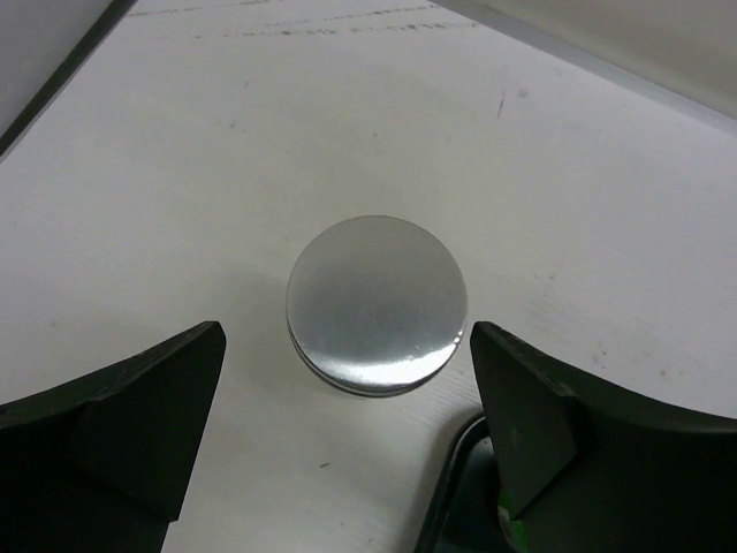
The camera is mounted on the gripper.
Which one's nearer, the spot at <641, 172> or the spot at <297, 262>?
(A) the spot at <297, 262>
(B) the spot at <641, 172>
(A)
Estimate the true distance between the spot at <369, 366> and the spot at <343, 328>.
1.4 centimeters
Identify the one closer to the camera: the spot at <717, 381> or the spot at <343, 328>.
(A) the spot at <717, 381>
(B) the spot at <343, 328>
(B)
